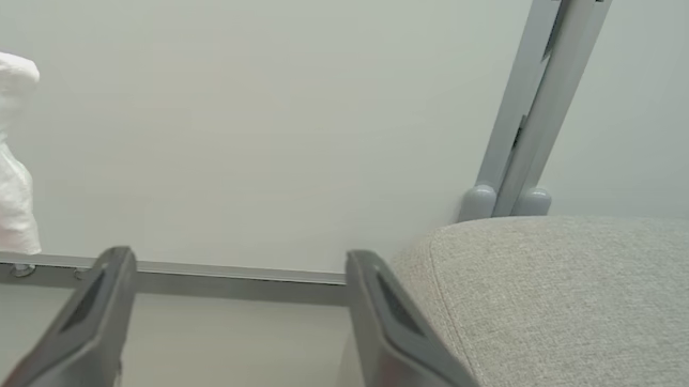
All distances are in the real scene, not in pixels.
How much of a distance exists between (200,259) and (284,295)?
0.531ft

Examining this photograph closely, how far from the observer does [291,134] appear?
0.66 meters

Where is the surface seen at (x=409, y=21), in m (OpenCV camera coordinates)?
(0.068, -0.189, 0.618)

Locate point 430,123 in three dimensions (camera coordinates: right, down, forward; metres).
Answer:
(0.100, -0.084, 0.681)

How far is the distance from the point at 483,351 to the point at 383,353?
26.0cm

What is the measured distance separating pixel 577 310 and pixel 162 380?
51.0 cm

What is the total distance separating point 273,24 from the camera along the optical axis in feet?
1.95

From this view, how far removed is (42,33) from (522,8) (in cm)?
53.8

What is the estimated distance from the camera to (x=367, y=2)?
1.970 ft

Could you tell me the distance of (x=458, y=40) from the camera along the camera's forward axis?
0.64m

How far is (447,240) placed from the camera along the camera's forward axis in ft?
1.42

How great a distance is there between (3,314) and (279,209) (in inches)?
17.62

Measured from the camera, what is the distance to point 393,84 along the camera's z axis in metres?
0.65

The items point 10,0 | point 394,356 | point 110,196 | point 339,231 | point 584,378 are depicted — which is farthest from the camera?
point 339,231

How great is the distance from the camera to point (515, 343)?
0.33 meters

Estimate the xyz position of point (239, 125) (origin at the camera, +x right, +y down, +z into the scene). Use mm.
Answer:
(-130, -85, 647)

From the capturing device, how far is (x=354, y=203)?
28.45 inches

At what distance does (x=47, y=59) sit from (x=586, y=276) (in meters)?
0.58

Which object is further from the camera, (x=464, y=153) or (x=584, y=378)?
(x=464, y=153)

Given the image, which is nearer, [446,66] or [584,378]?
[584,378]

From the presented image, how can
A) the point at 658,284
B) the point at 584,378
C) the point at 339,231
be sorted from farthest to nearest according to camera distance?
1. the point at 339,231
2. the point at 658,284
3. the point at 584,378

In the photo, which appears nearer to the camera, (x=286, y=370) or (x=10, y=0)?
(x=10, y=0)

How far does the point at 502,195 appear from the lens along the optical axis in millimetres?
741
